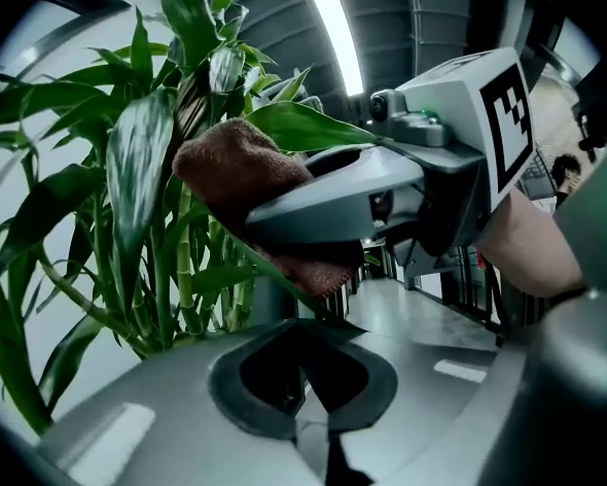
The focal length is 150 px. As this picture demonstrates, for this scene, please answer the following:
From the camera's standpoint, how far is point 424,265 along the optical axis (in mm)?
123

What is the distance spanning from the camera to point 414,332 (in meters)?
2.17

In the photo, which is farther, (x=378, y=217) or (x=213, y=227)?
(x=213, y=227)

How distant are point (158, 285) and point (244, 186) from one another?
137mm

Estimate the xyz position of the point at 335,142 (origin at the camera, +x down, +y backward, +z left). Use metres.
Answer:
(-0.101, -0.139, -0.033)

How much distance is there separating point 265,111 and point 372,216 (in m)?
0.19

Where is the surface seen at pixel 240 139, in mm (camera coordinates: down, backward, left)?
(-69, -87, 41)

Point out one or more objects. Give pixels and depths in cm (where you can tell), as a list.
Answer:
- long leaf (277,276)
- cloth (238,165): 9.1 cm

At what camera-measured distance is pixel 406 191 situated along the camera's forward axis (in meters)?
0.08

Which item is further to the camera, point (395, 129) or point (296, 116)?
point (296, 116)

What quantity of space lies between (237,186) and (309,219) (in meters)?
0.05

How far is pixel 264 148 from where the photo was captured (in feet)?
0.32

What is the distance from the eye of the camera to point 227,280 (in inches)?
5.93

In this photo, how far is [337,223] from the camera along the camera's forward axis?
0.09 m

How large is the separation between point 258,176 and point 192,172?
45mm

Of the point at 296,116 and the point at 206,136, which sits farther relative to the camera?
the point at 296,116

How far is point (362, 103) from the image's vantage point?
1.56 metres

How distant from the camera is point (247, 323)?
0.25 meters
